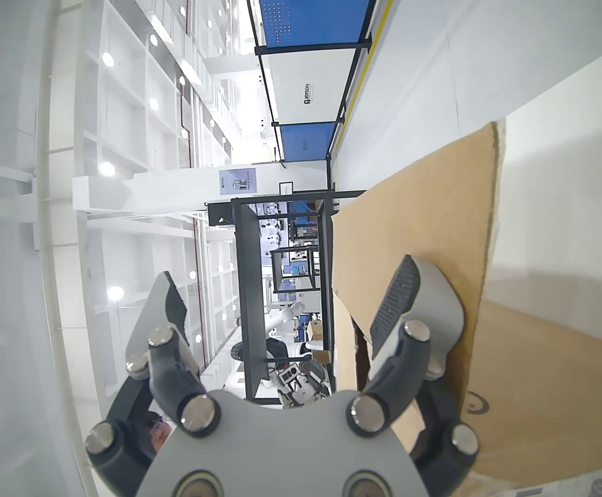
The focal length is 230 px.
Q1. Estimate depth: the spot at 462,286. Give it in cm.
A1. roughly 8.3 centimeters

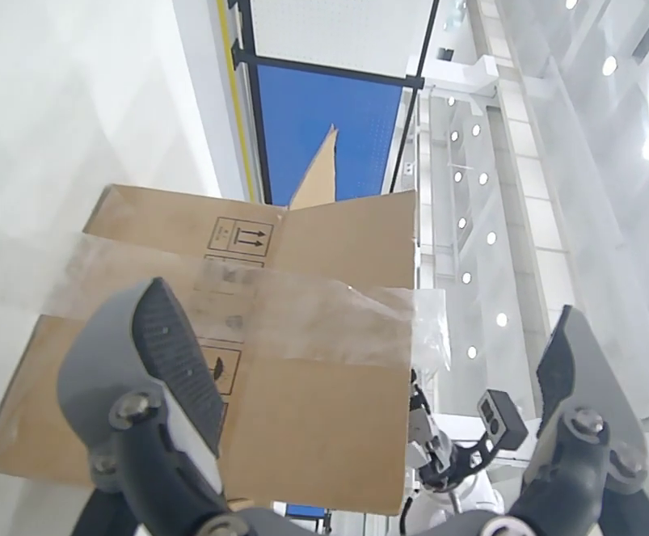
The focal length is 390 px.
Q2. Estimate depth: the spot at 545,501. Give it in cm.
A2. roughly 6.1 centimeters

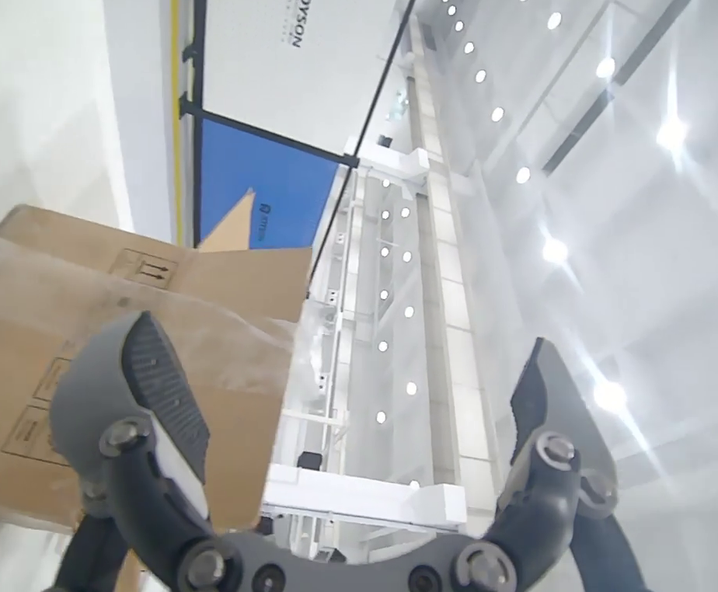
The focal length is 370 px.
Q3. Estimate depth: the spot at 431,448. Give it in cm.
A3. roughly 610.0 centimeters

